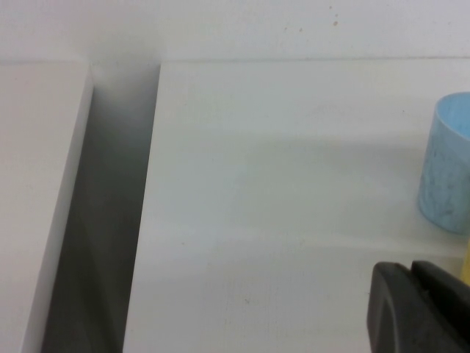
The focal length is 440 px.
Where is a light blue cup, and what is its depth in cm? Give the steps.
Location: (448, 165)
Endpoints: (443, 97), (443, 228)
Size in pixels = 228 - 97 = 131 px
Real size ≈ 9.8 cm
Depth = focal length · real size / size in pixels = 440 · 9.8 / 131 = 32.9 cm
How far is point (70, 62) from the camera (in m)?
0.56
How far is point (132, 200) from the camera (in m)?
0.70
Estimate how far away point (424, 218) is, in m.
0.35
